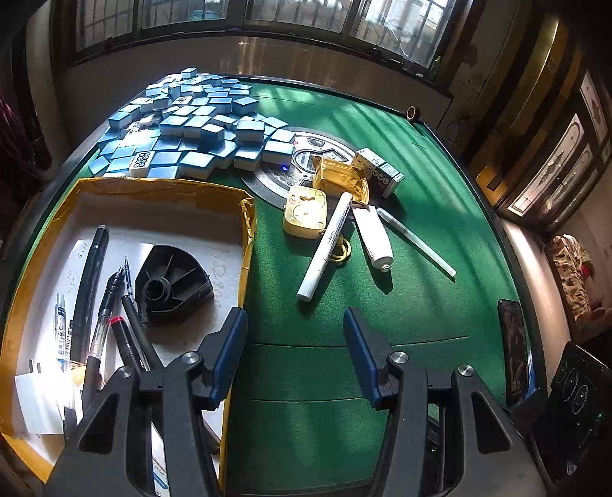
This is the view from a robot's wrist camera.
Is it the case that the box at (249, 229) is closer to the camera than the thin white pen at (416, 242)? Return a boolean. true
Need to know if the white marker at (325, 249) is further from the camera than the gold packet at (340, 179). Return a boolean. false
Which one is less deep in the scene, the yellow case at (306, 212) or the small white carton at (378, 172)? yellow case
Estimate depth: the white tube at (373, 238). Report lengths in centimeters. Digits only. 25.3
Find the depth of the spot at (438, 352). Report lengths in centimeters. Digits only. 20.5
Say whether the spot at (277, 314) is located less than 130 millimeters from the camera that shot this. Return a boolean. false
